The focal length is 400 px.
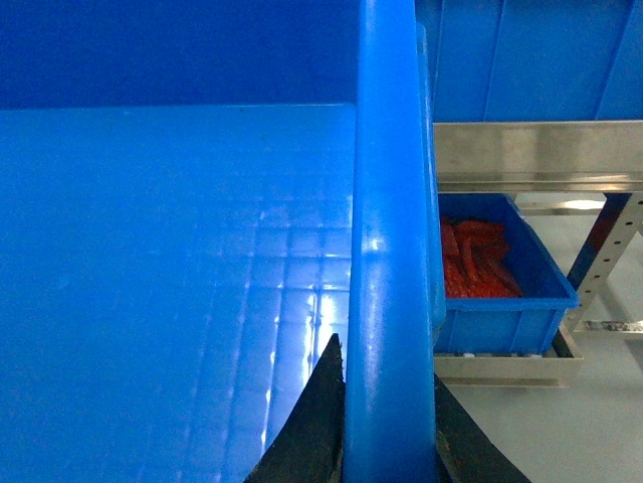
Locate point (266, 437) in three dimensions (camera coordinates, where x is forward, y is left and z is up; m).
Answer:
(0.209, 0.032, -0.098)

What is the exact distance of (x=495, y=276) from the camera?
3.792 feet

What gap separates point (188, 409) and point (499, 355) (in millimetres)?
979

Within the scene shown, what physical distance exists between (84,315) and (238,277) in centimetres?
9.9

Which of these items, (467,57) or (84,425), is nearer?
(84,425)

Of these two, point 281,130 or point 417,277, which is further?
point 281,130

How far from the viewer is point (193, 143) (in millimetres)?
296

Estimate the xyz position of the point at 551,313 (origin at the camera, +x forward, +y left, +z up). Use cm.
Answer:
(89.6, -49.9, -14.2)

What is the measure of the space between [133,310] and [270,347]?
9.2 cm

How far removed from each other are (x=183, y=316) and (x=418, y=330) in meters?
0.20

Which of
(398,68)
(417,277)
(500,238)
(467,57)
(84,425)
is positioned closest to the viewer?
(417,277)

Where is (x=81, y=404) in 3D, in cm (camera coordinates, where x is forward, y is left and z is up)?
(22.7, 14.1, -8.8)

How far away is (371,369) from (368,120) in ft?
0.19

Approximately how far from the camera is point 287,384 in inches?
8.66

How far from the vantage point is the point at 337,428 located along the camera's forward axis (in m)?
0.07

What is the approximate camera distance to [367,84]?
0.329 ft

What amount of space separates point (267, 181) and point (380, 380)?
0.23m

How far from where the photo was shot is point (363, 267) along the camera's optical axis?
3.24 inches

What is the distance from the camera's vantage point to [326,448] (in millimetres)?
65

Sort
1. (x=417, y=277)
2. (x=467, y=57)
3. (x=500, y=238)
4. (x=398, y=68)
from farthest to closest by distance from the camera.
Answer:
1. (x=500, y=238)
2. (x=467, y=57)
3. (x=398, y=68)
4. (x=417, y=277)

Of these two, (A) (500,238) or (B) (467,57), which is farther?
(A) (500,238)

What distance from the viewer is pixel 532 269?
103.5 centimetres

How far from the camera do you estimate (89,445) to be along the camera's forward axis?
21.7cm
